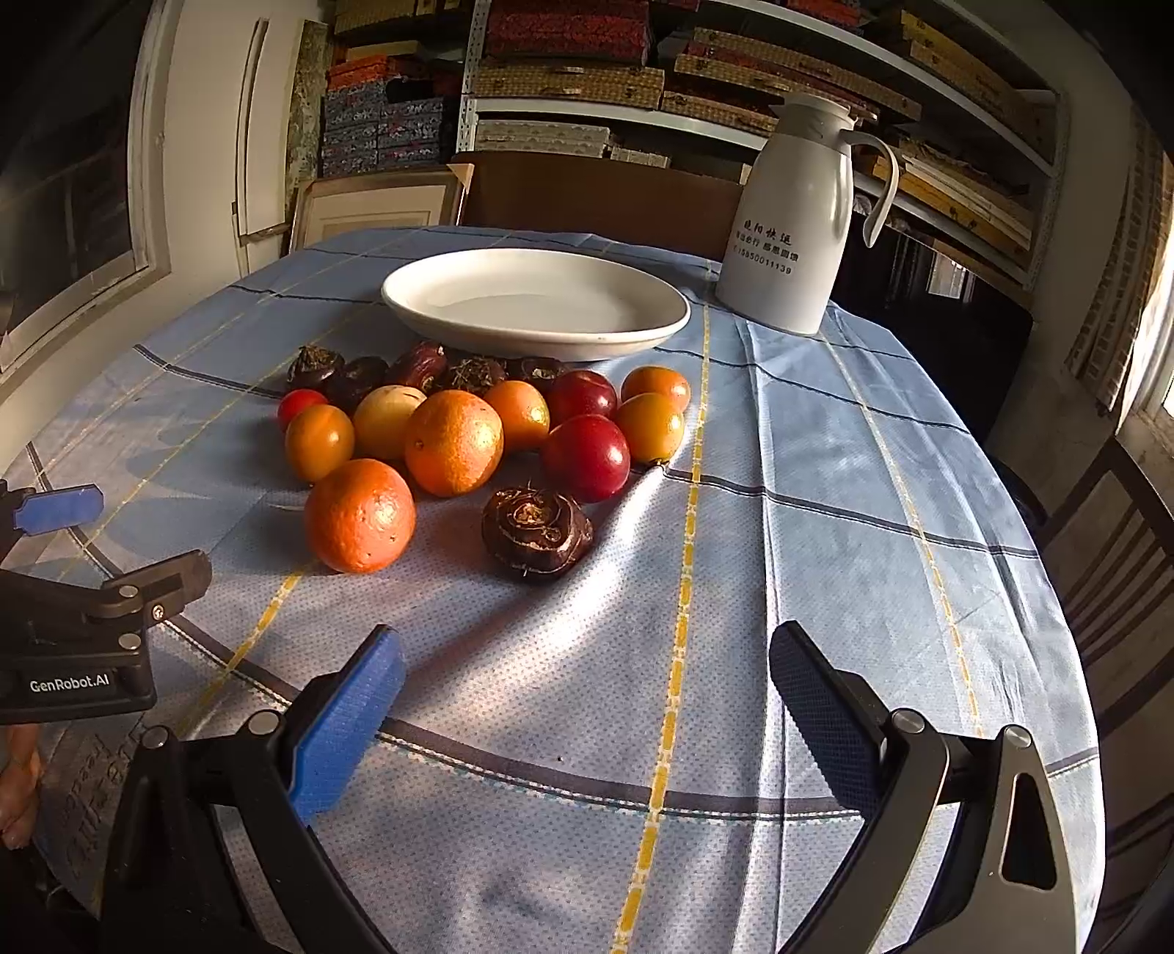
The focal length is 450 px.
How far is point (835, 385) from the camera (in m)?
0.369
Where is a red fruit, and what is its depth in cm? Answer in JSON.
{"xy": [585, 452], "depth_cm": 19.4}
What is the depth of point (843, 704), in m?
0.071
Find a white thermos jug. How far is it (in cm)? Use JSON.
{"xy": [789, 236], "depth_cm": 39.1}
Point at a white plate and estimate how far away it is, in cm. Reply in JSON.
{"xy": [507, 303], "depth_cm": 37.3}
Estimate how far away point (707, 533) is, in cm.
20.7
